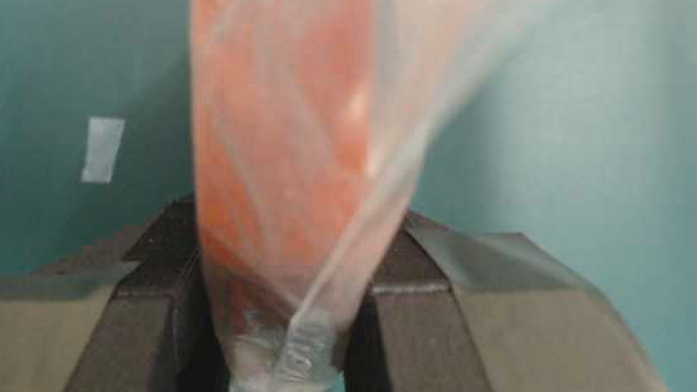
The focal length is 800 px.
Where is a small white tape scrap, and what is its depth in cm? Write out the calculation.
Location: (104, 132)
Endpoints: (99, 183), (107, 118)
Size in pixels = sqrt((107 - 99)^2 + (183 - 118)^2) = 65 px
True size: about 1.3 cm
Depth = focal length * true size / size in pixels = 800 * 1.3 / 65 = 16.0 cm
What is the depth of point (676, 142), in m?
0.168
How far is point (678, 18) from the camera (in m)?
0.177
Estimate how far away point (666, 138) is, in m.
0.168
